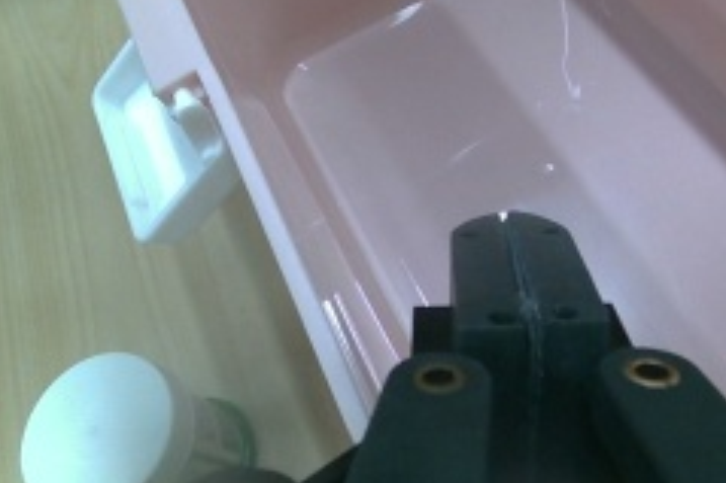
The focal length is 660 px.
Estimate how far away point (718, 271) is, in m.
0.213
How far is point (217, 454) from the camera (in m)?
0.188
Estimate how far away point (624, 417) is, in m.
0.066
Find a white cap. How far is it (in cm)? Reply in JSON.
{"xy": [107, 435], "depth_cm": 16.3}
